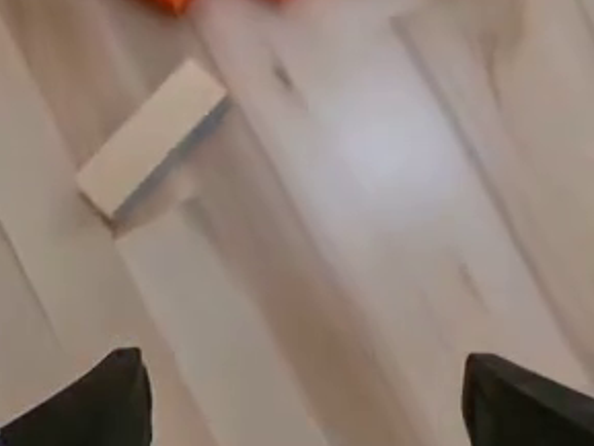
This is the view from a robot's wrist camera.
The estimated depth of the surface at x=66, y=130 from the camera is 0.308 m.
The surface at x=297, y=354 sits 0.293 m from the camera.
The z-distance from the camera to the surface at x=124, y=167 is 0.290 m.
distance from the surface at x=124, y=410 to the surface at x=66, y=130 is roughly 0.247 m
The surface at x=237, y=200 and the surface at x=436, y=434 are 0.134 m apart.
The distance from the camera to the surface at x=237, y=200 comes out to 0.302 m.
